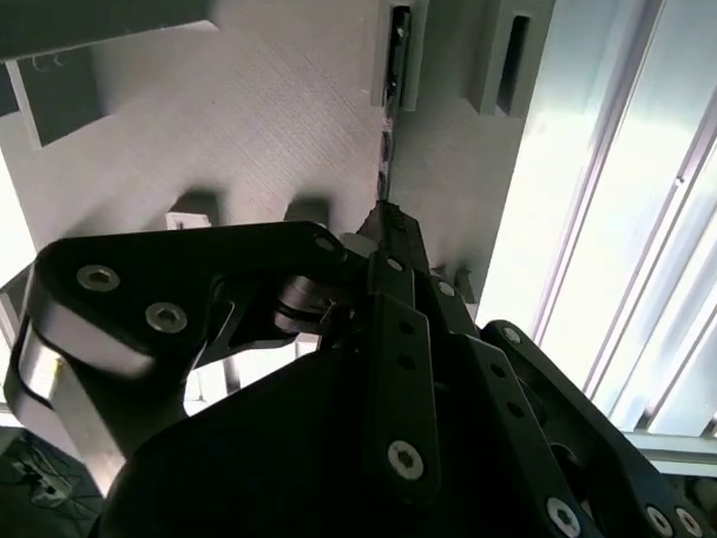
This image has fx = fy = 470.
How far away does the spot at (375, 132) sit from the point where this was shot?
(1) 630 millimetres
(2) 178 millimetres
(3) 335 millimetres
(2)
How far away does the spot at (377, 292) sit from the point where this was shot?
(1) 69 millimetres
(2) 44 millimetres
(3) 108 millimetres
(3)
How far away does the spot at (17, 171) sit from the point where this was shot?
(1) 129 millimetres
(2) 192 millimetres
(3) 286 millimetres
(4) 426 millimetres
(2)
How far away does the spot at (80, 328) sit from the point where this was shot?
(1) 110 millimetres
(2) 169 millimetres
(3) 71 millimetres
(3)
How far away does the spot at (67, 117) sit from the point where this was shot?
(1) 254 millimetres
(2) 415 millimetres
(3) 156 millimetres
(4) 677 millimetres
(3)
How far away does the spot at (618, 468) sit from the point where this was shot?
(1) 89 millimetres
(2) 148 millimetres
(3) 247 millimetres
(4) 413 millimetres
(1)
